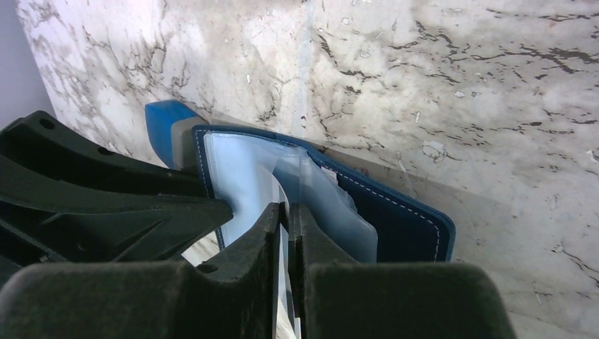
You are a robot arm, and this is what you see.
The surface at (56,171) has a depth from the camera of 7 inches.
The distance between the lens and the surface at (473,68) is 4 inches.
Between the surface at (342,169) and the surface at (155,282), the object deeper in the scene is the surface at (342,169).
